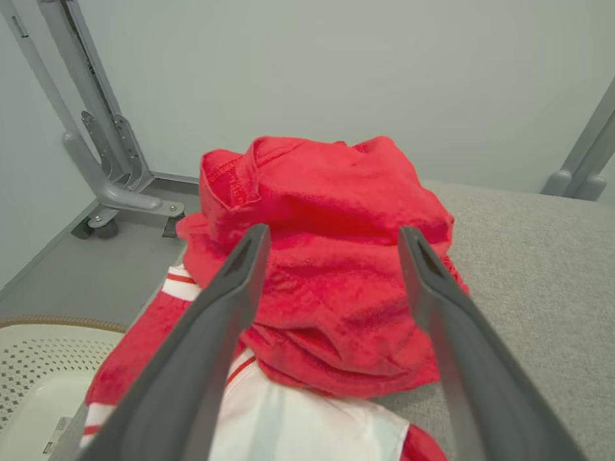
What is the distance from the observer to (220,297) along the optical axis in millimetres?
79

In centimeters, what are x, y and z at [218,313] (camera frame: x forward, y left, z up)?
(7.5, 2.0, -1.9)

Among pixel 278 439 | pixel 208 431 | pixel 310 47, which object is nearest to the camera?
pixel 208 431

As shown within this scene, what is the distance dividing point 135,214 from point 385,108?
0.691 meters

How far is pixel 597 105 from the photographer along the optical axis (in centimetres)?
48.1

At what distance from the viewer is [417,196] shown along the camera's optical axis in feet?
0.619

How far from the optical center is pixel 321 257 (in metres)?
0.152

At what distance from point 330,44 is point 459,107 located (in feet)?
0.843

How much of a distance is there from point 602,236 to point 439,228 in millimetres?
235

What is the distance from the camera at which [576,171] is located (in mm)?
562

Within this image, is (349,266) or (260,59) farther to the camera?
(260,59)

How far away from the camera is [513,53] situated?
470 mm

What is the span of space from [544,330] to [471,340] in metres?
0.212

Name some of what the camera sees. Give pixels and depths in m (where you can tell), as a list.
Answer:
- gray metal leg (96, 172): 0.754 m
- cream basket (4, 380)

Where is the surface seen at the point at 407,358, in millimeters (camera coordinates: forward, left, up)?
(155, -49, -63)

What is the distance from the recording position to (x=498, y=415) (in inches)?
2.12

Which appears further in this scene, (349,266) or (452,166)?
(452,166)

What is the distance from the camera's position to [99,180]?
76.6 cm
